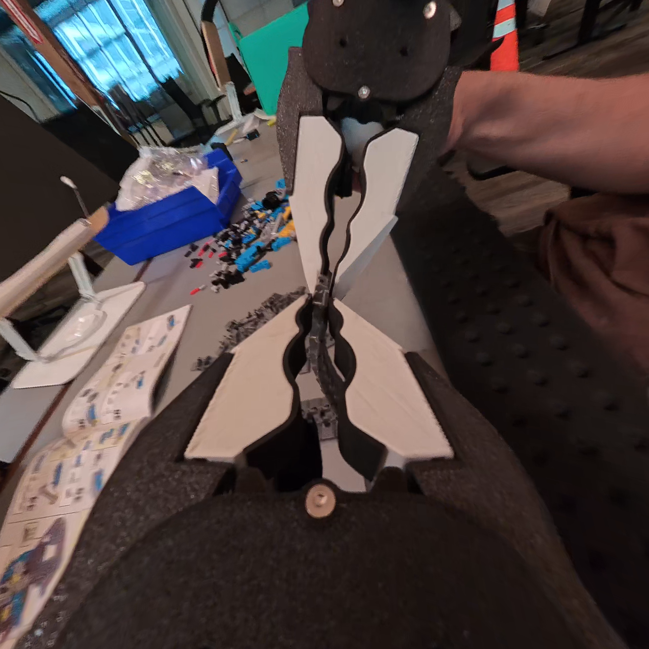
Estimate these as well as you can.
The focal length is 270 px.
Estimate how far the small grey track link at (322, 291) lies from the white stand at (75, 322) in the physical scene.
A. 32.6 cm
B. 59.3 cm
B
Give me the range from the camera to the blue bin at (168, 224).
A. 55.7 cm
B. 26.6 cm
A
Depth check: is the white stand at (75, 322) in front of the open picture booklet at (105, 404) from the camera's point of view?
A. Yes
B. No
B
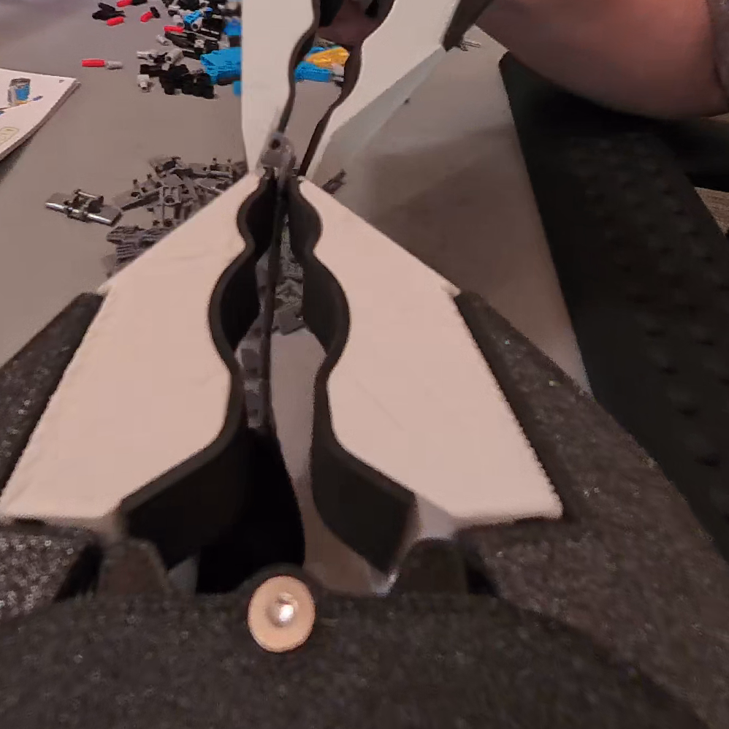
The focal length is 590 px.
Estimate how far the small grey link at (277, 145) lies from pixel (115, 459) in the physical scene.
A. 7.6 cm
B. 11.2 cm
B
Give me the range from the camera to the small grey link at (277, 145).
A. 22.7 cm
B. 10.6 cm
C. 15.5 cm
C
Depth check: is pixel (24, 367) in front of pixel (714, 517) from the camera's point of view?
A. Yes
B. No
A
